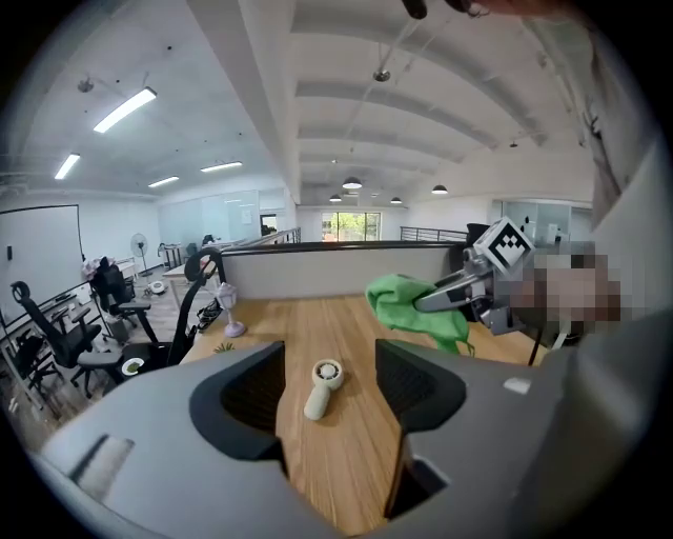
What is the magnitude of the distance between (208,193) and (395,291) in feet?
21.975

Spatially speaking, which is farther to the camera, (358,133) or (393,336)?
(358,133)

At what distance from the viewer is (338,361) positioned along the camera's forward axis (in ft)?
1.346

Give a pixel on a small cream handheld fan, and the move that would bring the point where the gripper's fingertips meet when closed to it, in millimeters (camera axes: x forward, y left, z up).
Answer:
(323, 385), offset (194, 28, -211)

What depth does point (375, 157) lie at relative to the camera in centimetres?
491.5

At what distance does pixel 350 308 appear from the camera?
69.9 centimetres

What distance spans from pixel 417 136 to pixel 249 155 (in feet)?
17.305

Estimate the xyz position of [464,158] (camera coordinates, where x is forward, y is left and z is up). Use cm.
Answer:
(412.0, -484.1, 398.7)

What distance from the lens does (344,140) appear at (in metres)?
3.941

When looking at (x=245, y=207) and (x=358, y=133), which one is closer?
(x=358, y=133)

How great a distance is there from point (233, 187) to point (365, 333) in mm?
6201

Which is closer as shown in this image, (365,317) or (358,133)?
(365,317)

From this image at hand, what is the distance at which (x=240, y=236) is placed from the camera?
16.800ft

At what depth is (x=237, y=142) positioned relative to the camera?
11.248ft

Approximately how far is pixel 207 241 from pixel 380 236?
6846mm

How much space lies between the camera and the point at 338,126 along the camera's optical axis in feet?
11.394

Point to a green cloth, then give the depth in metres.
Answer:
[408, 300], 0.226 metres

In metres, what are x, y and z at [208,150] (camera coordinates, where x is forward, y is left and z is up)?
(3.374, 3.704, 3.517)

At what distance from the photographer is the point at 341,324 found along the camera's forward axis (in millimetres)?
585
